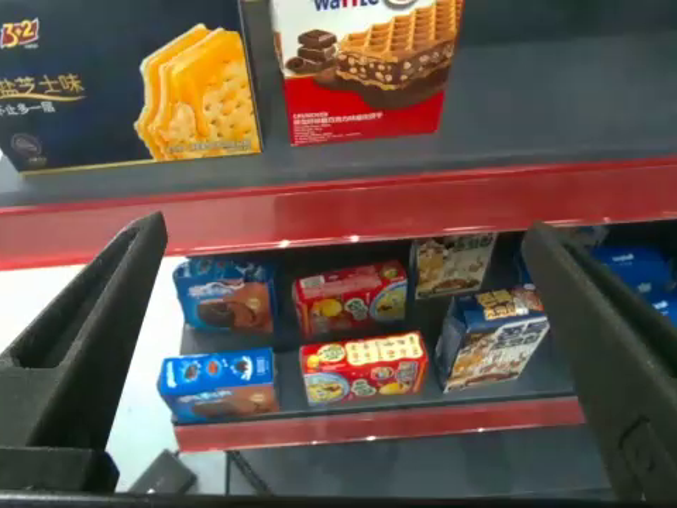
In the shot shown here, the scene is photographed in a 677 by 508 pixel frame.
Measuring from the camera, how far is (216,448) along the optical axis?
60.3 cm

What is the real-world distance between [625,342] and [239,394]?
1.669 feet

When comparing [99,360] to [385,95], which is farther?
[385,95]

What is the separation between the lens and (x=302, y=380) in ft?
1.99

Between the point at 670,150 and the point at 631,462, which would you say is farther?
the point at 670,150

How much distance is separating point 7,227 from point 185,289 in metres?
0.34

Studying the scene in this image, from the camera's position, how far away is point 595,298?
0.324 ft

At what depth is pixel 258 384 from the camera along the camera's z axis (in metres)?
0.53

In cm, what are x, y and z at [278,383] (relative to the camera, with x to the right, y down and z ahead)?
(-7.5, 16.3, 57.9)

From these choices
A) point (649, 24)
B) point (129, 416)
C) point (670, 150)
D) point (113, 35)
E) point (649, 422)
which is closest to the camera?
point (649, 422)

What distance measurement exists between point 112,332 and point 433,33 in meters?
0.23

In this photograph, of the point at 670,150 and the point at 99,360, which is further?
the point at 670,150

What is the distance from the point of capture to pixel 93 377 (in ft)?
0.27

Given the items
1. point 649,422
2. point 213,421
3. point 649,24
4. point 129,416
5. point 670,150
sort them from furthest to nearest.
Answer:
point 129,416
point 213,421
point 649,24
point 670,150
point 649,422

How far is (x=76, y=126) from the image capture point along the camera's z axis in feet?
0.87

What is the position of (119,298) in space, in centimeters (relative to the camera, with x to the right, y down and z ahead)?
(-4.6, 0.9, 9.6)

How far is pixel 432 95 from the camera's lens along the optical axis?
0.936ft

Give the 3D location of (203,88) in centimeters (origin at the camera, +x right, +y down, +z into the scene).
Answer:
(-7.5, -9.2, 25.5)

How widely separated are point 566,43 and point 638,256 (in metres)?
0.34

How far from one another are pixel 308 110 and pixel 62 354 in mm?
226

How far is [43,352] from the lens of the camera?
0.08 m

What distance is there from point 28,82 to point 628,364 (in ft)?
0.96

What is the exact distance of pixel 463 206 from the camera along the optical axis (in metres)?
0.30
